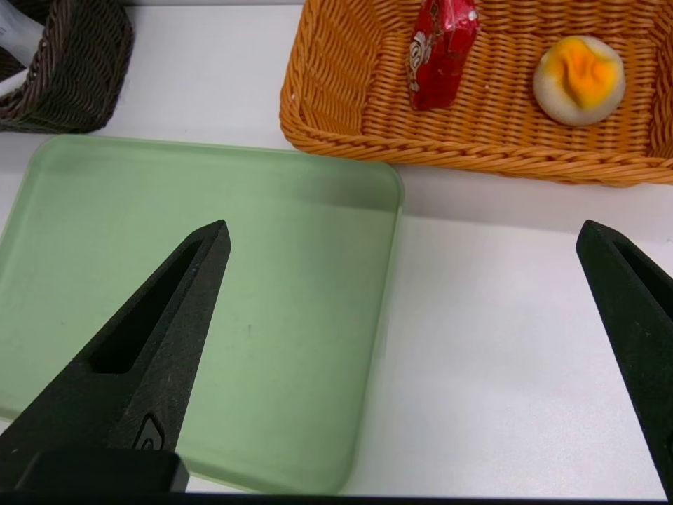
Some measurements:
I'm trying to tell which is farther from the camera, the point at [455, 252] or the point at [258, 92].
The point at [258, 92].
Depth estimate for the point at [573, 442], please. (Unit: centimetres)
29.2 cm.
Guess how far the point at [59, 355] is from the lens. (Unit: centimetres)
41.5 cm.
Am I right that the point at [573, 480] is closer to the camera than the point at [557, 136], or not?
Yes.
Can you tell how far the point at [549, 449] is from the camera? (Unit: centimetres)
29.5 cm.
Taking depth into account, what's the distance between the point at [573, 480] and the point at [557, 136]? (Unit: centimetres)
24.5 cm.
